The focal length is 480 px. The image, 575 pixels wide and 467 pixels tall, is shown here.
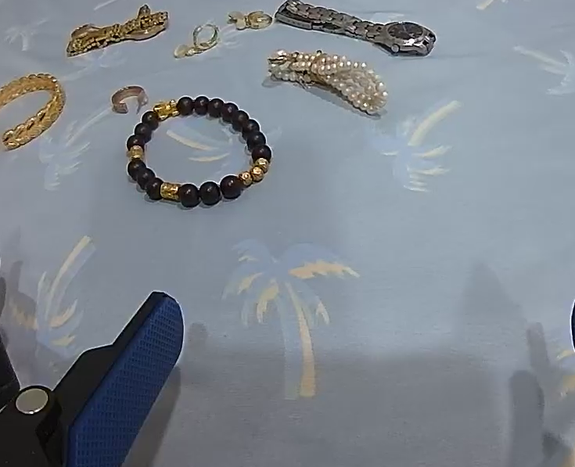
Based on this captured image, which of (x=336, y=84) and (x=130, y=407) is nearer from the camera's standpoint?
(x=130, y=407)

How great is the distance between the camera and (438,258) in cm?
15.5

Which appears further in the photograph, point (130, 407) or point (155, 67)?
point (155, 67)

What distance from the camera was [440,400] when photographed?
0.127 m

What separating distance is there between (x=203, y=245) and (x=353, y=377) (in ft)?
0.231

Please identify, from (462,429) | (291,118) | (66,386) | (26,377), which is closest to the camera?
(66,386)

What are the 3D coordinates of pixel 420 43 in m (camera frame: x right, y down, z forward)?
(0.065, -0.095, 0.223)

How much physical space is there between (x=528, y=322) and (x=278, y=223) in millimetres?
91

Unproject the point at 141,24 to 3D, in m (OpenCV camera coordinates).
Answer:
(-0.093, -0.122, 0.268)

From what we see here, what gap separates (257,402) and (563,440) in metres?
0.088

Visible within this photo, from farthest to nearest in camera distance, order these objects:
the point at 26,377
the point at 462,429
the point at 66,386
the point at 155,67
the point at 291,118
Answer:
1. the point at 155,67
2. the point at 291,118
3. the point at 26,377
4. the point at 462,429
5. the point at 66,386

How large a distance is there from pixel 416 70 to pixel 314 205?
0.096 meters

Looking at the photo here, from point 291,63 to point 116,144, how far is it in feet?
0.298

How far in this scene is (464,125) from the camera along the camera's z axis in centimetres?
19.1

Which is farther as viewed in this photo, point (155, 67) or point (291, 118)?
point (155, 67)

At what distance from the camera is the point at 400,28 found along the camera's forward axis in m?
0.233

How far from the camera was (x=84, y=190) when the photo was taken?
7.68 inches

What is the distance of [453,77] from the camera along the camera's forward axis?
0.212 meters

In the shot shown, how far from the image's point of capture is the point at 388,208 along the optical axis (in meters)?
0.170

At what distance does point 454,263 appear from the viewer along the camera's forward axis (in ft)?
0.501

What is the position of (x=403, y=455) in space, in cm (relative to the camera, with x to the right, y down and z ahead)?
(2.9, 6.1, 12.0)

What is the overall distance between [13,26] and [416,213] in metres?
0.341

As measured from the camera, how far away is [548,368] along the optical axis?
0.412ft
